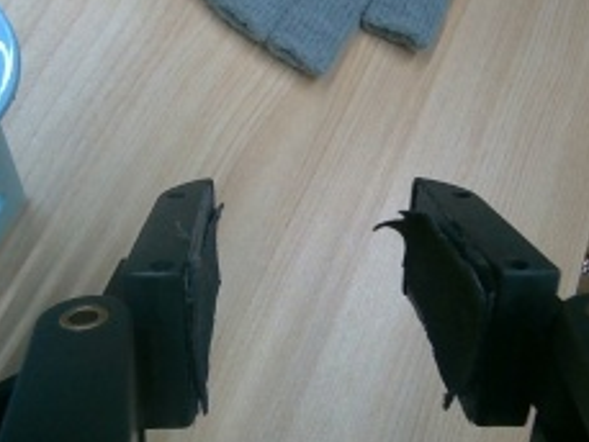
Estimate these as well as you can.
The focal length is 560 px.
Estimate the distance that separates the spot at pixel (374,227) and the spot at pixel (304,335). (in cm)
5
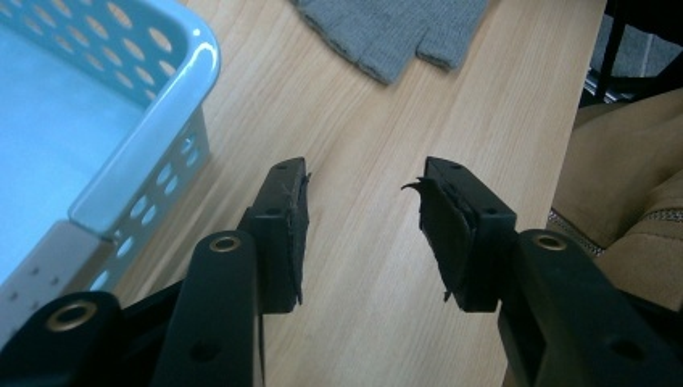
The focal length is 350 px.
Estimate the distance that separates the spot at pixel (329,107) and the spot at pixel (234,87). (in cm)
5
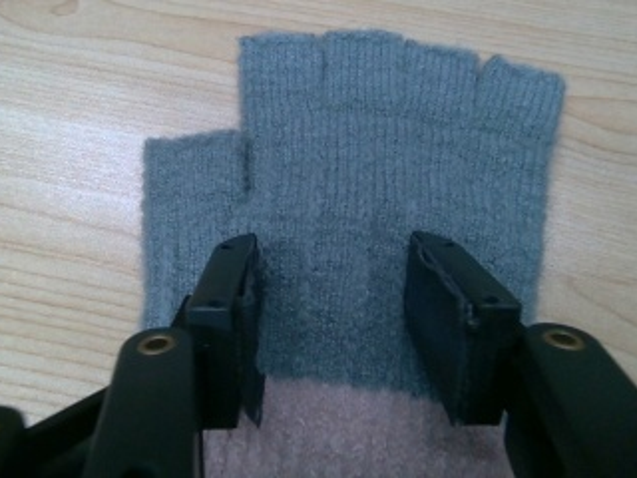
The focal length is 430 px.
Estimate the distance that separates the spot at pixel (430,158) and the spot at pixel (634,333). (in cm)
7
